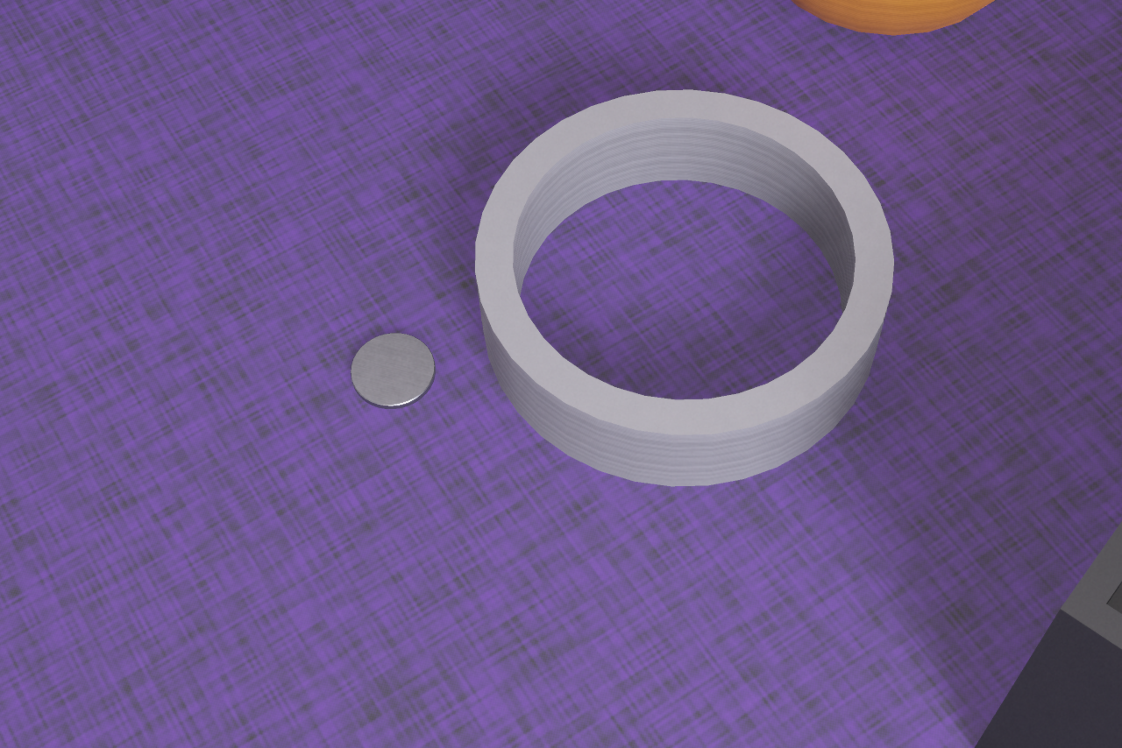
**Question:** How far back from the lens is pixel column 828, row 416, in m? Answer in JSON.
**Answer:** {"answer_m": 0.355}

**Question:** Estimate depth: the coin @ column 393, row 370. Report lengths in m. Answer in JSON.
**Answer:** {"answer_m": 0.372}

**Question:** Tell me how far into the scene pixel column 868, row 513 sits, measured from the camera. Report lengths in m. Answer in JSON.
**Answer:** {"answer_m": 0.353}

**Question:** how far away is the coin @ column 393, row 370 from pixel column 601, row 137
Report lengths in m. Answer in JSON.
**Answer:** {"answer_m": 0.073}

